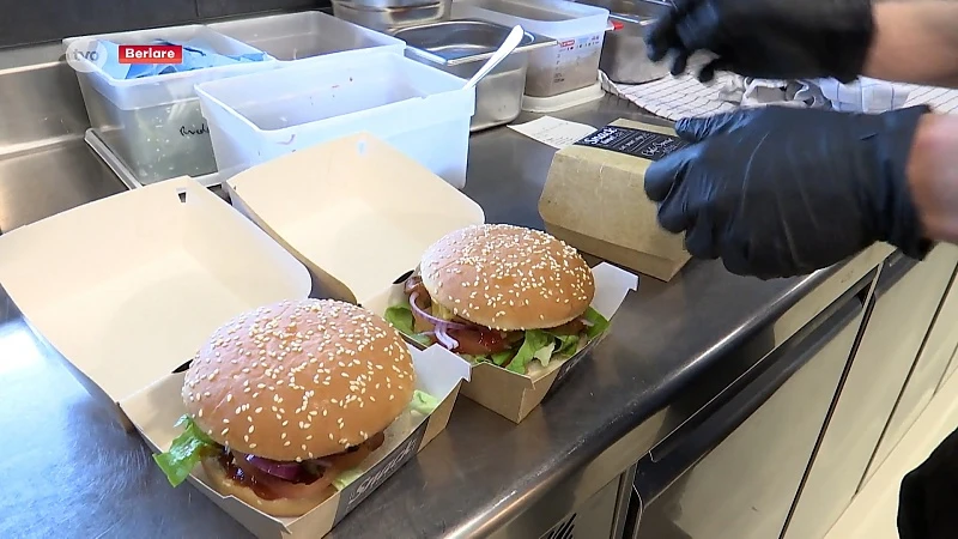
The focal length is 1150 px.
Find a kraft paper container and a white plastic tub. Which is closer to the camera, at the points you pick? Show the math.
Kraft paper container: at (539, 377), depth ≈ 61.6 cm
White plastic tub: at (340, 111), depth ≈ 88.2 cm
Compare the depths: 61.6 < 88.2
Closer: kraft paper container
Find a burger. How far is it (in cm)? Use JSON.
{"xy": [290, 403], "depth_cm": 54.6}
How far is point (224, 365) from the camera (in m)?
0.562
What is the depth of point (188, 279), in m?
0.723
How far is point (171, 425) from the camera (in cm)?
58.0
